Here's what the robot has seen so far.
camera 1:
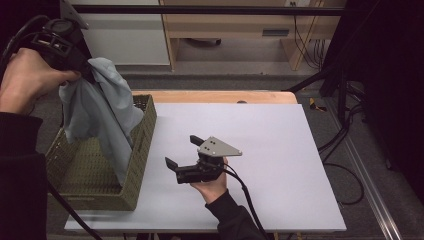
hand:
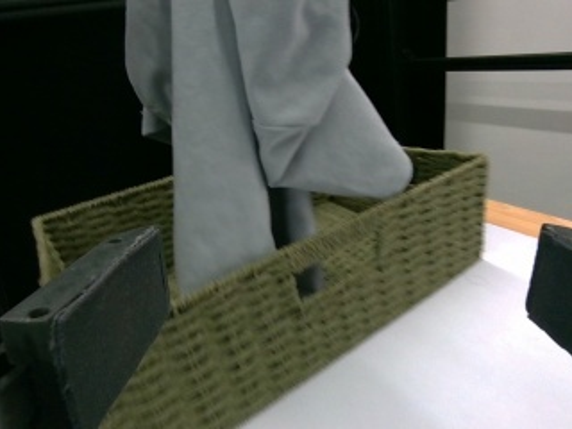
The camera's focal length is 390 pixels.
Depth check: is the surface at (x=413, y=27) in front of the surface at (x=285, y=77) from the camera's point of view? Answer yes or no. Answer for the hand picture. no
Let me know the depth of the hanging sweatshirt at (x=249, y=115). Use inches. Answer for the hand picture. 9.8 inches
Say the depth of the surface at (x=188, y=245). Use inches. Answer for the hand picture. 10.0 inches
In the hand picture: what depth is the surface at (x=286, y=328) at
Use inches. 11.2 inches
